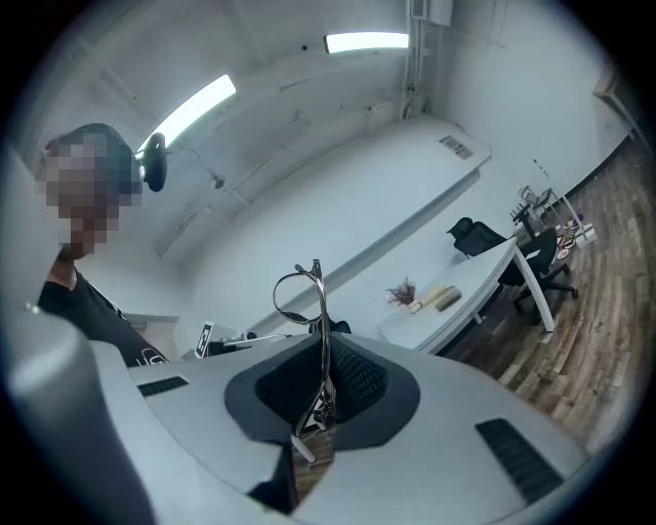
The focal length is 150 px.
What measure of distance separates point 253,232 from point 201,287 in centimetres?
115.1

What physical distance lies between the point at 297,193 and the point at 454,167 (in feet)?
7.670

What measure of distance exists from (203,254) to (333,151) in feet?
8.486

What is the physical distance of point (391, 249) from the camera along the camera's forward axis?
1.722 m

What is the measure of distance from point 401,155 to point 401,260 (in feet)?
5.220

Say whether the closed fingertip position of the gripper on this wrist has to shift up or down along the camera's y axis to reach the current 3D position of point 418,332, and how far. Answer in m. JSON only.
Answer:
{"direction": "down", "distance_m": 0.337}

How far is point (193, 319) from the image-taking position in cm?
175.5

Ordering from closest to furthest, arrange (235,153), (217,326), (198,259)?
(217,326) < (235,153) < (198,259)

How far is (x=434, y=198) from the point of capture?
164.0 centimetres

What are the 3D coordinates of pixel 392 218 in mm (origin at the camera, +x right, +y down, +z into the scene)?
(732, -453, 1666)

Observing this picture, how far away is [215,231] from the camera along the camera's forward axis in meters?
2.098

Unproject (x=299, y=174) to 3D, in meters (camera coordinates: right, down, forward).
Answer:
(-0.414, -1.231, 2.095)

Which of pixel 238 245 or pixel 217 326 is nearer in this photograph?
pixel 217 326

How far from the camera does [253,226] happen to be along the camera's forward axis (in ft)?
6.473

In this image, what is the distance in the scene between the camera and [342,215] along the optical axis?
1786 mm

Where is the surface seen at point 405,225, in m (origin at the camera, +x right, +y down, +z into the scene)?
(0.950, -0.411, 1.763)

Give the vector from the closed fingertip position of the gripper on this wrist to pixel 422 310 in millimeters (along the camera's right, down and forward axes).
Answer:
(680, 314, 863)

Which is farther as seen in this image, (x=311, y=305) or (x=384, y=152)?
(x=384, y=152)

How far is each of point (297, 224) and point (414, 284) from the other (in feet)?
5.031

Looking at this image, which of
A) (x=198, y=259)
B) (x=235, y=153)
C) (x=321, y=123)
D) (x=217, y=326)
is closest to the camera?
(x=217, y=326)

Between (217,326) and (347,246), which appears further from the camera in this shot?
(347,246)

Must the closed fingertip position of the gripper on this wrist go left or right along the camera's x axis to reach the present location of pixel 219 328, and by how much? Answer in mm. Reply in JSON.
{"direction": "left", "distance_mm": 165}

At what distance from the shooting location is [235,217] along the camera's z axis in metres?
2.082

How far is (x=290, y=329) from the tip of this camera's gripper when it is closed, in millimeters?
1793

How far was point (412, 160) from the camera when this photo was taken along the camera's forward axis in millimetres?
1855

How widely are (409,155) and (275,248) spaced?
2325mm

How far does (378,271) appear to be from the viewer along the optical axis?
5.509ft
